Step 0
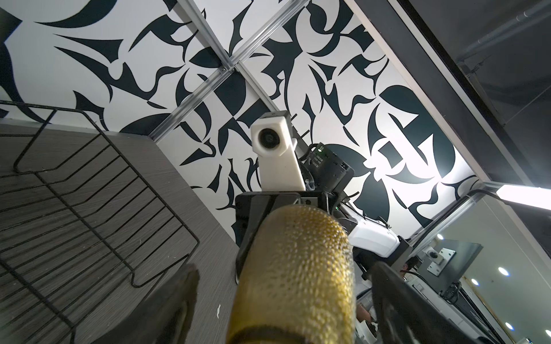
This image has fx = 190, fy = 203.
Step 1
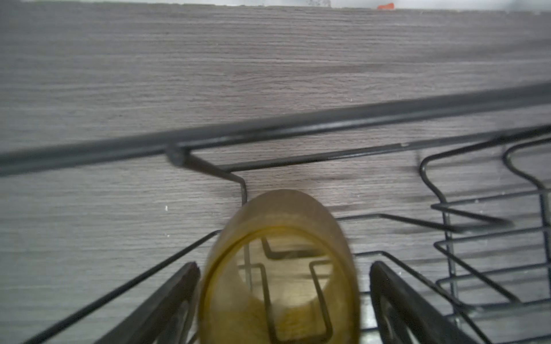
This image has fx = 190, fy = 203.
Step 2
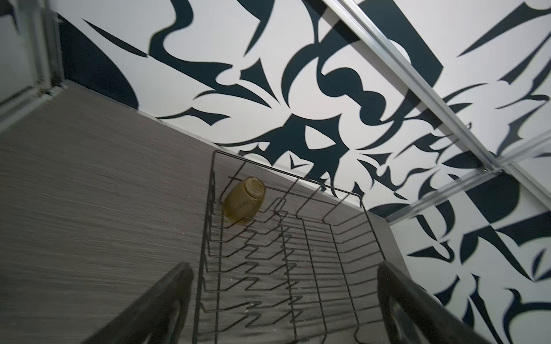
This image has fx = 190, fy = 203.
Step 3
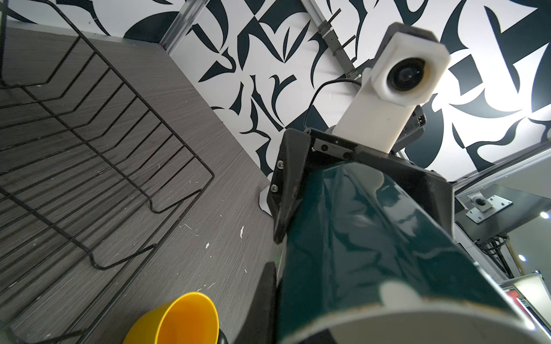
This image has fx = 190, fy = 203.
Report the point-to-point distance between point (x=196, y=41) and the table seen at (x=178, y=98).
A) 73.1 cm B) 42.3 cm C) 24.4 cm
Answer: C) 24.4 cm
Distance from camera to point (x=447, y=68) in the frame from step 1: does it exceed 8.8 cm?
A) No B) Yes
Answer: B) Yes
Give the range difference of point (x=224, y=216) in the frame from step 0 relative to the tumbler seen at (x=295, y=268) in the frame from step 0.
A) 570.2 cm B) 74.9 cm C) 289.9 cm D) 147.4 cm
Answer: B) 74.9 cm
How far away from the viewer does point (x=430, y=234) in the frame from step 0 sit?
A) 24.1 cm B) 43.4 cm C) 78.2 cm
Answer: C) 78.2 cm
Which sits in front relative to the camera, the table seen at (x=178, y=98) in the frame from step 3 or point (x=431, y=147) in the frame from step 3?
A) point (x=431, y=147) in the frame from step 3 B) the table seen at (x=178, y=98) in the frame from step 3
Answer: B) the table seen at (x=178, y=98) in the frame from step 3
